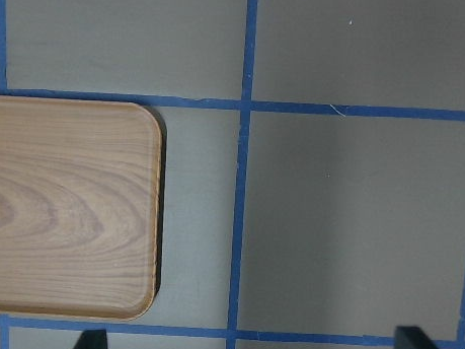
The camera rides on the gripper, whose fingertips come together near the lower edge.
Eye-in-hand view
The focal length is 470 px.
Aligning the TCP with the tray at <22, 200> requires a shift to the left.
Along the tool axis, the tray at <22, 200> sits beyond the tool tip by 32.6 centimetres.
